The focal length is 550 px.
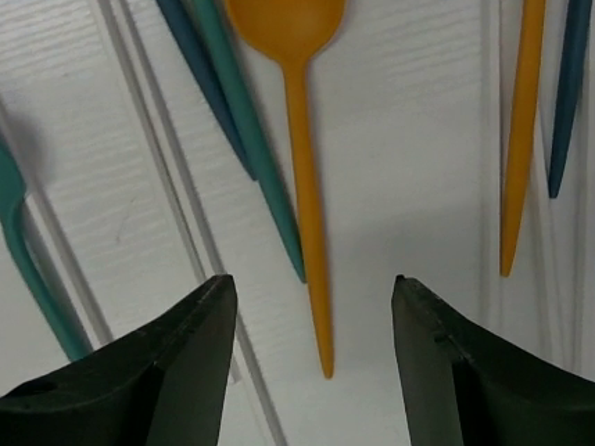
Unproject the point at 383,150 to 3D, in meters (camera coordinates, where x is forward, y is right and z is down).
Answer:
(0.207, 0.033, -0.028)

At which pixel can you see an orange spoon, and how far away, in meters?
(296, 92), 0.197 meters

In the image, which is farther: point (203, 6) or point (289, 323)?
point (289, 323)

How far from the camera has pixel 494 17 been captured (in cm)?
18.8

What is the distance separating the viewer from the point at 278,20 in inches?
7.38

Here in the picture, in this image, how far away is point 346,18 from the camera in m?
0.194

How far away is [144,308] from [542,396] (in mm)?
193

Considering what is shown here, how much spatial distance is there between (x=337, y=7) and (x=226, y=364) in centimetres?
12.4

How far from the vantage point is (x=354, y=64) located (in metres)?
0.198

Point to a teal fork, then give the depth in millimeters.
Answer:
(212, 35), 193 millimeters

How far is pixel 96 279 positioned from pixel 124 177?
0.152 feet

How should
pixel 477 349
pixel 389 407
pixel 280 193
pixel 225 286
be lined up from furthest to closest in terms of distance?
pixel 389 407, pixel 280 193, pixel 225 286, pixel 477 349

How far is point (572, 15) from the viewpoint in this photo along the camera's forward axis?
185mm

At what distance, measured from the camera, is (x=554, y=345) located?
227 mm

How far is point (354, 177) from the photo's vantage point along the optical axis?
21.1 cm

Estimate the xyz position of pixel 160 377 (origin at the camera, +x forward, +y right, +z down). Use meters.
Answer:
(0.082, -0.020, 0.023)

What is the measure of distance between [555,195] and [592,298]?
0.161ft

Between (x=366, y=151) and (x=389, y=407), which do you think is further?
(x=389, y=407)

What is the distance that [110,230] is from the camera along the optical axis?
22.4 centimetres
